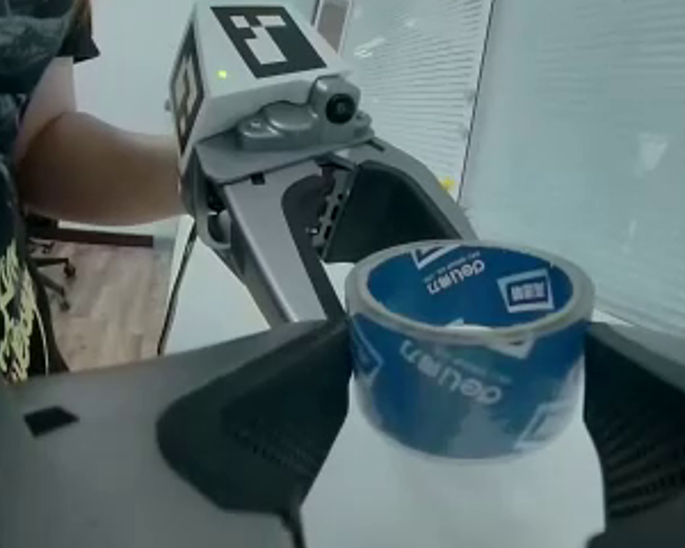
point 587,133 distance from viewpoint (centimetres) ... 47.0
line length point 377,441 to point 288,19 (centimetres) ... 32.6
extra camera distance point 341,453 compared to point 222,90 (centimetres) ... 14.9
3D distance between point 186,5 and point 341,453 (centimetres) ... 277.0
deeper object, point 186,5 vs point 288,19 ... point 186,5
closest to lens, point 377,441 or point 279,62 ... point 279,62
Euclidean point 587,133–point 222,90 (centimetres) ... 60.9
